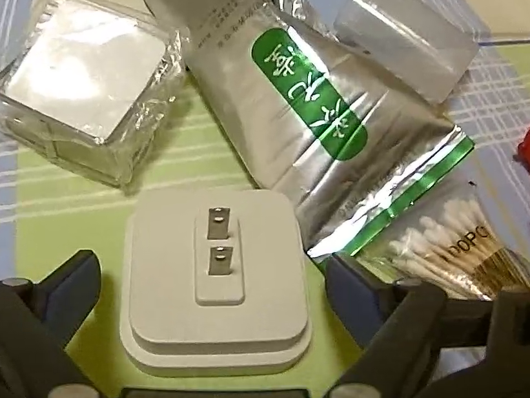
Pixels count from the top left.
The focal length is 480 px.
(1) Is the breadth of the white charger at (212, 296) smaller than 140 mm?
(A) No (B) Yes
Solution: B
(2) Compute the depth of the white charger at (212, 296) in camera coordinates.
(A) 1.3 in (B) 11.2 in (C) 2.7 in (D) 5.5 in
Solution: D
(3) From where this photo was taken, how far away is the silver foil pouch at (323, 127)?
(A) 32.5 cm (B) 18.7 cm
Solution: B
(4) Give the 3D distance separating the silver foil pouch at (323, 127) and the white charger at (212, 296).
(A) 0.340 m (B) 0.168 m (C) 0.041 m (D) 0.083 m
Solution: D
